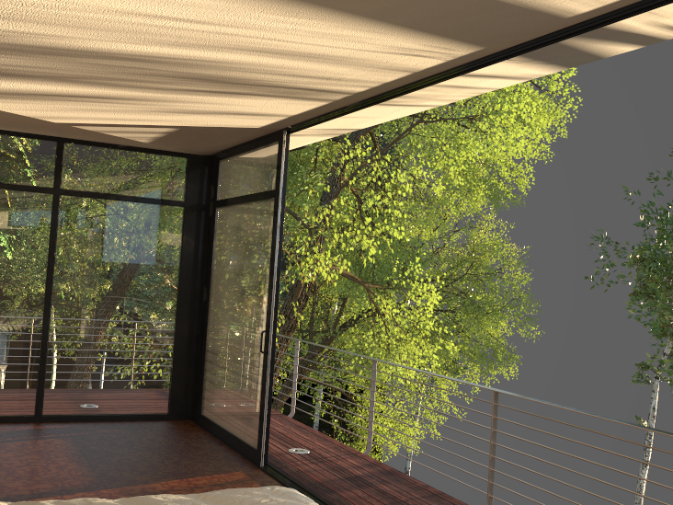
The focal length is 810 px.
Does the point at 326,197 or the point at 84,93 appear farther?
the point at 326,197

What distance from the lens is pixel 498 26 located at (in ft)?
10.3

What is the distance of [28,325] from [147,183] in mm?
1621

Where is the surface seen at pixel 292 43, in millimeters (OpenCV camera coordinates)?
(-171, -819, 3177)

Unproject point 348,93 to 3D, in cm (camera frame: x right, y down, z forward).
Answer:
(7, -89, 454)

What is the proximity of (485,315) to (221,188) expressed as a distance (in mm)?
10505

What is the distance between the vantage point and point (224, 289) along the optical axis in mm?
7021

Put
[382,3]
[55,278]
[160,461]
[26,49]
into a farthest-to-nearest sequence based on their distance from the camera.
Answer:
[55,278] > [160,461] > [26,49] > [382,3]

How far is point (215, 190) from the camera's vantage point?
7467mm

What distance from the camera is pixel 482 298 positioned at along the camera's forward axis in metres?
18.2

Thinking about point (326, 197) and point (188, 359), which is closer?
point (188, 359)

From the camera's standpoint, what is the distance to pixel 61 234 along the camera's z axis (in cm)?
715

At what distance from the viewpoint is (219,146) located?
700cm

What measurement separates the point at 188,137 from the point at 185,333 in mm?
2214

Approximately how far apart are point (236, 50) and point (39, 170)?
442 cm

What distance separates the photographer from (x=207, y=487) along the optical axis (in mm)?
5346

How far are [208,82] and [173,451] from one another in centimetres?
344

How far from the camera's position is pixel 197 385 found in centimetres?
764

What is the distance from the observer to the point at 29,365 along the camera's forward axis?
277 inches

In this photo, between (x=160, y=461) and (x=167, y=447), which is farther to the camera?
(x=167, y=447)

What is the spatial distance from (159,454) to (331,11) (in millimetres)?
4360

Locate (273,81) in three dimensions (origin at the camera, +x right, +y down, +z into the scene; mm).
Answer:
(-309, -842, 3986)

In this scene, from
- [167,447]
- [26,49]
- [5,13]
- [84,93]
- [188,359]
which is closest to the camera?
[5,13]
